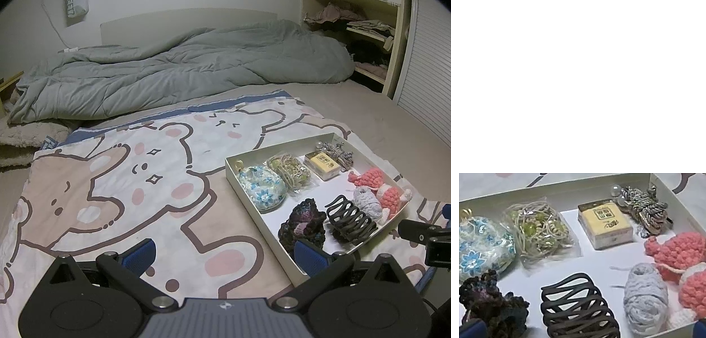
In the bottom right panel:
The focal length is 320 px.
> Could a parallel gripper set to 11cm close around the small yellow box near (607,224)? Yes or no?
Yes.
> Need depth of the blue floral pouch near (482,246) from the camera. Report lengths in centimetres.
38.5cm.
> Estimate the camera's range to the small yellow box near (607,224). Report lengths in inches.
16.5in.
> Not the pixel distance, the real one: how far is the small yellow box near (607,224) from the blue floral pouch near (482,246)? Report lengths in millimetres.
162mm.
